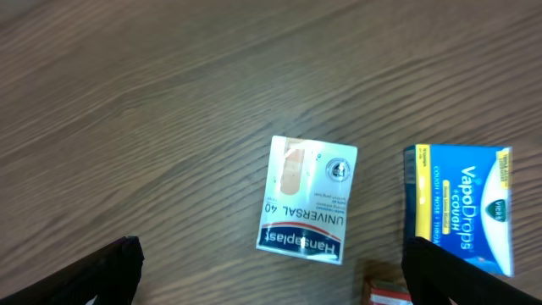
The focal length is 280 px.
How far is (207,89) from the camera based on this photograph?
310mm

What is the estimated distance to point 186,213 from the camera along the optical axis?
30.0cm

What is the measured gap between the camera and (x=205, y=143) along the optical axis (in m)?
0.30

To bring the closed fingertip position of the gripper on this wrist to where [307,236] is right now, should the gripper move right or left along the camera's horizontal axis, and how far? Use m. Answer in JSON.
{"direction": "right", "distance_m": 0.036}

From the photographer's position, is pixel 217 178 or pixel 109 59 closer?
pixel 217 178

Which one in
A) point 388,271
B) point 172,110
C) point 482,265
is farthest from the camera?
point 172,110

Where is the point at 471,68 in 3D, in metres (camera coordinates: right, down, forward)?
(0.209, -0.086, 0.281)

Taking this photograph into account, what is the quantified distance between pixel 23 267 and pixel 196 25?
34.4 cm

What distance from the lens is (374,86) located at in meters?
0.29

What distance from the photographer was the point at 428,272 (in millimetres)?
79

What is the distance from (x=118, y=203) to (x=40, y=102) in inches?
6.39

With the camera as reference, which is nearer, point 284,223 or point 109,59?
point 284,223

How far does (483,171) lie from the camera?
0.798ft

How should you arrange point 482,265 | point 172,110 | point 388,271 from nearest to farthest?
point 482,265
point 388,271
point 172,110

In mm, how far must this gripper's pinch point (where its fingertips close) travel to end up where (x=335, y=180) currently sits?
164

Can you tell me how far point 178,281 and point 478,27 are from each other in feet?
1.36

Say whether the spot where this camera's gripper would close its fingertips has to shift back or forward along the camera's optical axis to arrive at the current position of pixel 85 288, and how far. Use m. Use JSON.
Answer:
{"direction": "back", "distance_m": 0.025}

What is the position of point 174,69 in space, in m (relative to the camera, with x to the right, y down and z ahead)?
(-0.109, -0.094, 0.316)

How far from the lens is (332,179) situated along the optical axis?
248mm

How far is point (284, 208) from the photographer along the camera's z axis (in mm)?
253

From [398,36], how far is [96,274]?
0.33 metres

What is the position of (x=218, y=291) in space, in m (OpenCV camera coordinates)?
(-0.052, 0.149, 0.289)

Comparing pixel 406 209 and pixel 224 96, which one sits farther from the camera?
pixel 224 96

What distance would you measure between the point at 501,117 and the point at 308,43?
0.21 m

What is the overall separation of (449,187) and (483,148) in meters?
0.05

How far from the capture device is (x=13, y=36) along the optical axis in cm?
34.4

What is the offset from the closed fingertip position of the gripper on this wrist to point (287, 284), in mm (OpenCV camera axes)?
(20, 102, 187)
